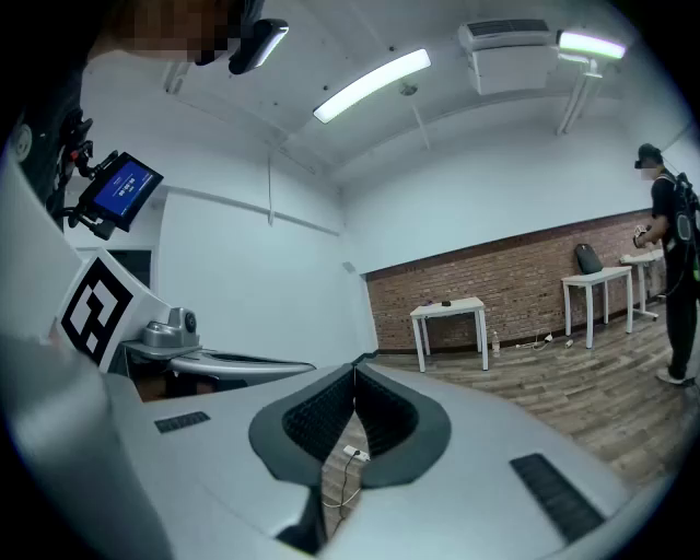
Of the spot at (338, 202) and the spot at (279, 306), which sits deeper in the scene?

spot at (338, 202)

How far do you reckon the spot at (279, 306) is from the spot at (331, 298)? Measure in cm. Number only.

84

nearer the camera? the spot at (421, 328) or the spot at (392, 380)

spot at (392, 380)

Could you estimate how far the spot at (306, 148) is from the camera? Measure in cm. Number only.

203

Distance of the spot at (331, 298) from the lens? Measure in cm. Number only.

230

Along the viewing direction, how far away is the spot at (397, 185)? Measure in cm. Number only.

235

What is the distance between the spot at (397, 185) and the spot at (338, 202), measured point to point? Measure in cm. Number only.

110

